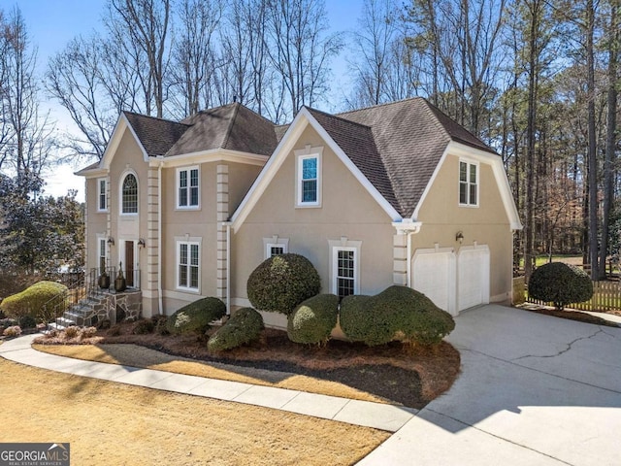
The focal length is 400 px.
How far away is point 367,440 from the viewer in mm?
5887

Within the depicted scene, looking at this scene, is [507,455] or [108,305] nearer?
[507,455]

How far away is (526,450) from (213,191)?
39.2 ft

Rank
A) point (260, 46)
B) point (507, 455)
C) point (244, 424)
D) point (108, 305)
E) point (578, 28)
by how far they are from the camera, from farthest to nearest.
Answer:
point (260, 46)
point (578, 28)
point (108, 305)
point (244, 424)
point (507, 455)

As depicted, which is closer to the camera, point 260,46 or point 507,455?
point 507,455

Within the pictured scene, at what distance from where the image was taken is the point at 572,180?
114 feet

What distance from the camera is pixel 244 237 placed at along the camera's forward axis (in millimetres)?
14141

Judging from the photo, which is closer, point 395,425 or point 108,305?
point 395,425

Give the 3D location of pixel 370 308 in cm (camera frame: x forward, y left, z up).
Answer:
(934, -140, -177)

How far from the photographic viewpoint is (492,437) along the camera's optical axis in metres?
5.88

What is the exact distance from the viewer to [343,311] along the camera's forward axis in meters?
9.75

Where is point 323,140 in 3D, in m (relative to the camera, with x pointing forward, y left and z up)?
(11.84, -0.39, 2.76)

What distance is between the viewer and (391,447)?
5695 millimetres

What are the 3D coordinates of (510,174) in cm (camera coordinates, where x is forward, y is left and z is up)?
(3447, -1738, 509)

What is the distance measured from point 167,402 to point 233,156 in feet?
29.5

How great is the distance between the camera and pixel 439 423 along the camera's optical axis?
249 inches

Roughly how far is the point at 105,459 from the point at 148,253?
1089cm

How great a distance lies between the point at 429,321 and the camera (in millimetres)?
8930

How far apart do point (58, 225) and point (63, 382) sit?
17746 mm

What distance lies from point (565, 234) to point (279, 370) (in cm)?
3740

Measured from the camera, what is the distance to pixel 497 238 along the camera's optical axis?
600 inches

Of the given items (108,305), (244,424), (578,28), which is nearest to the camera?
(244,424)

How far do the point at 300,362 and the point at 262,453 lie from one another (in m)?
4.04
